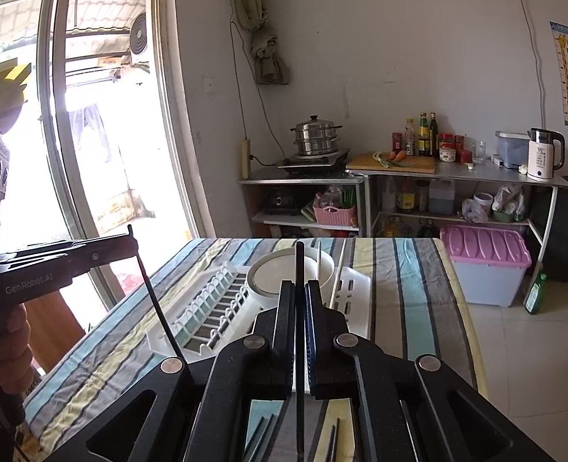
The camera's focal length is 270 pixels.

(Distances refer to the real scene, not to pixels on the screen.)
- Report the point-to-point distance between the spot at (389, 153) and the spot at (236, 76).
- 1.02 m
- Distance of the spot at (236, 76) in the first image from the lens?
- 1.38 m
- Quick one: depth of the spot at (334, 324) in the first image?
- 0.09 m
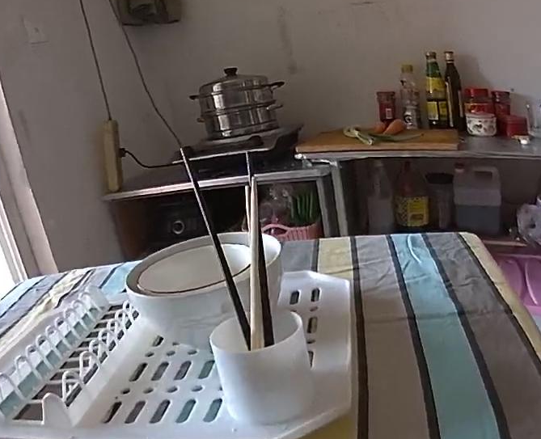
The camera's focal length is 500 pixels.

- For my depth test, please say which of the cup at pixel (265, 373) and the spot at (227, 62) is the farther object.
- the spot at (227, 62)
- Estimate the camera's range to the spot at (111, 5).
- 1.64 m
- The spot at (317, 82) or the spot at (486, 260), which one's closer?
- the spot at (486, 260)
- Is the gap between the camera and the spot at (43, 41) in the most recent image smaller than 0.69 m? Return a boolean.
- false
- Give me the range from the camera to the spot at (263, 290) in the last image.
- 0.37 m
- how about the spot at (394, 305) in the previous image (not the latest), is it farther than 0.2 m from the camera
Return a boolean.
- true
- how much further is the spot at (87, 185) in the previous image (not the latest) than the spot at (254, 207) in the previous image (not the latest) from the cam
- 0.49 m
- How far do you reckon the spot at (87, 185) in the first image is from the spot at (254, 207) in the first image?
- 1.96 m
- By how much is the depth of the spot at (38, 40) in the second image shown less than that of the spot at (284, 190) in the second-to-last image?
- 0.27 m
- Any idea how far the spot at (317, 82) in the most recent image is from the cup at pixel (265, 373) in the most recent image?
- 1.53 m
